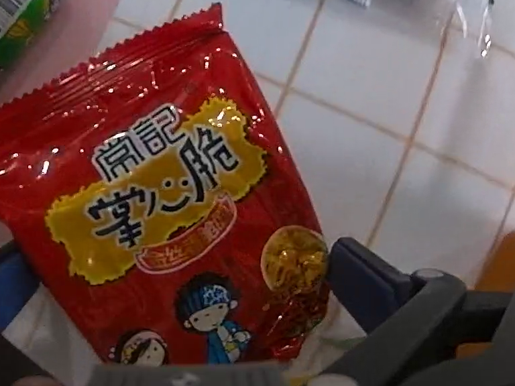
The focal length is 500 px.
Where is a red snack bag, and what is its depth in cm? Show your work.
Position in the image: (143, 180)
Edge pixels: (42, 280), (291, 158)
Size in pixels = √((291 − 42)² + (280 − 158)²) = 277 px
True size ≈ 6.8 cm
Depth = focal length × true size / size in pixels = 500 × 6.8 / 277 = 12.3 cm
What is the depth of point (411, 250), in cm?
15.4
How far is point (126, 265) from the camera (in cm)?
11.7
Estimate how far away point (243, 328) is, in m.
0.119
